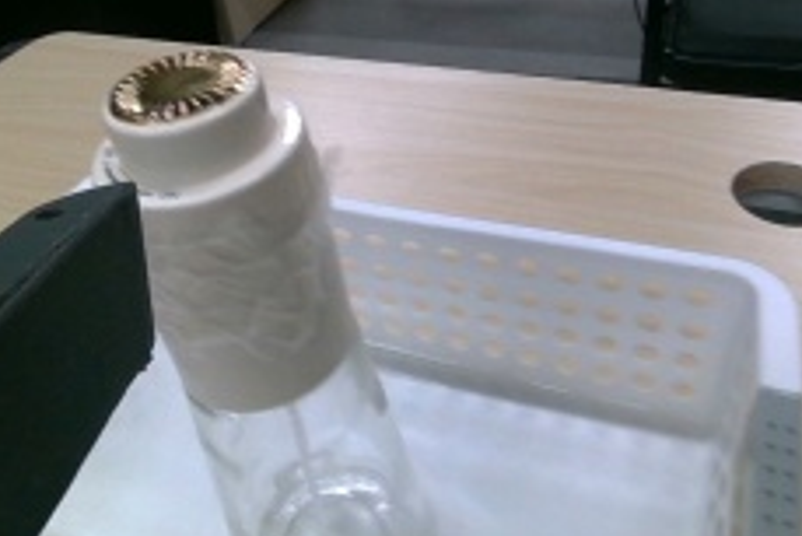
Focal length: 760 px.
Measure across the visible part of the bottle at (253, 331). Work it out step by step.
Actual size ≈ 3.8 cm
Edges: (176, 360), (344, 299)
Size in the image = √((344 − 176)² + (360 − 299)²) = 179 px
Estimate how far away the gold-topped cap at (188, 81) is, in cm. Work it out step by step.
Actual size ≈ 2.7 cm
Edges: (108, 109), (244, 63)
Size in the image = √((244 − 108)² + (109 − 63)²) = 144 px
Distance from the camera = focal length × actual size / size in the image = 760 × 2.7 / 144 = 14.2 cm
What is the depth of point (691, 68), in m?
0.97
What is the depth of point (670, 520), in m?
0.25
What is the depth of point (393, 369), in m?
0.31
